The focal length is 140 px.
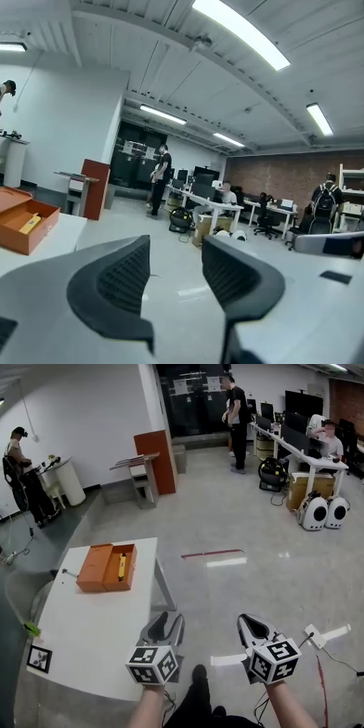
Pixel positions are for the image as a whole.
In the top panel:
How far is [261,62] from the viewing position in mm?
1491

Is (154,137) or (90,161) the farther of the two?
(154,137)

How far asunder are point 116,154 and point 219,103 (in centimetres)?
389.9

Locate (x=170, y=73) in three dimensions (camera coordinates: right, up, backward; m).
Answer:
(-0.212, 2.054, -2.183)

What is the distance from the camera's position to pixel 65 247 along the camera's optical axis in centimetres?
32.2

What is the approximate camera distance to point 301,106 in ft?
6.941

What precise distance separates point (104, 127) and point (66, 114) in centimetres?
76.7

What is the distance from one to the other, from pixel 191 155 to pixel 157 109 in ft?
8.211

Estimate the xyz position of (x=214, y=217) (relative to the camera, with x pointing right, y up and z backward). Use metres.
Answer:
(0.519, -0.586, -2.242)

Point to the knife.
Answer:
(31,224)

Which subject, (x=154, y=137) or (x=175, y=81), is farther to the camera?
(x=154, y=137)

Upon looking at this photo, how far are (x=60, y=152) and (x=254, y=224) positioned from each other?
569.5 centimetres

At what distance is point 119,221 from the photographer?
254.4 cm

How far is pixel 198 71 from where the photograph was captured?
203.6cm

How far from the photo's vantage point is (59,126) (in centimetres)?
186.7

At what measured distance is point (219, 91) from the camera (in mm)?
2486

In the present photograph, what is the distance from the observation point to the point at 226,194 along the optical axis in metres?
2.645
